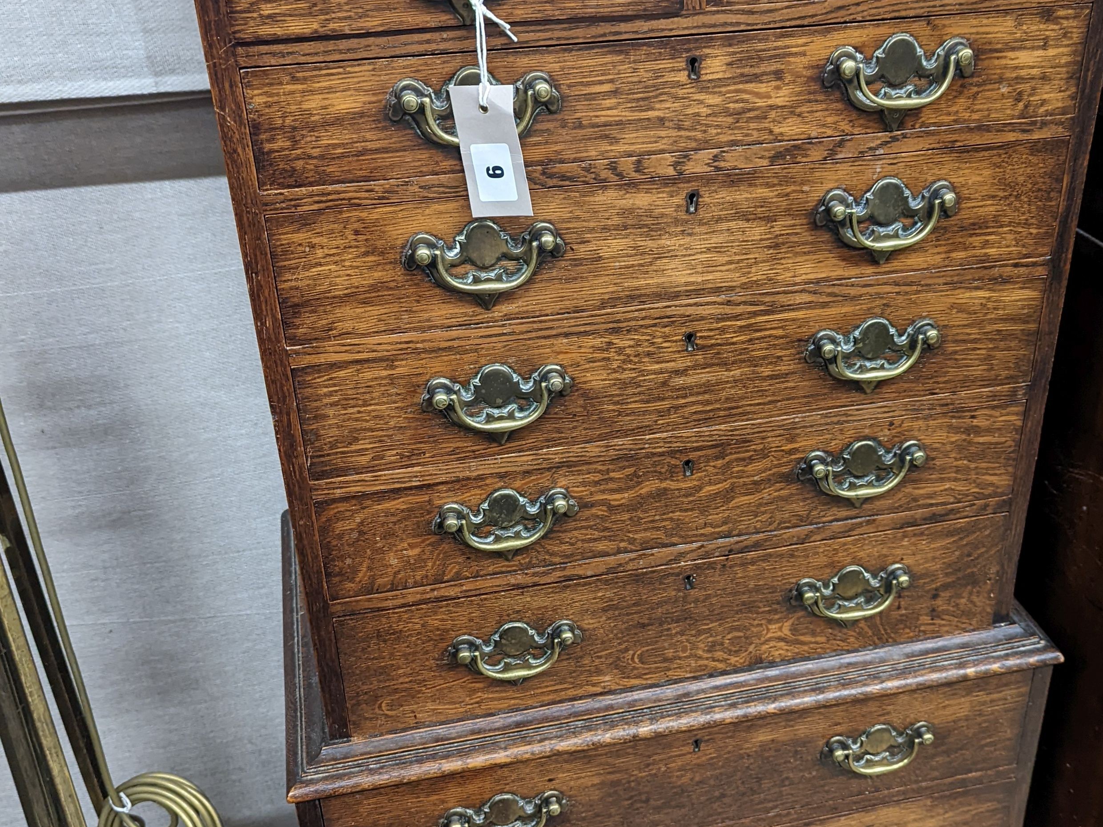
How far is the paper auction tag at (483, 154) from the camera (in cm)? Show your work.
Edge pixels: (480, 84), (499, 217)
Real size: about 9.8 cm
Size in pixels = sqrt((499 - 480)^2 + (217 - 84)^2) = 134 px
Focal length: about 1240 px
Distance = focal length * real size / size in pixels = 1240 * 9.8 / 134 = 90.7 cm
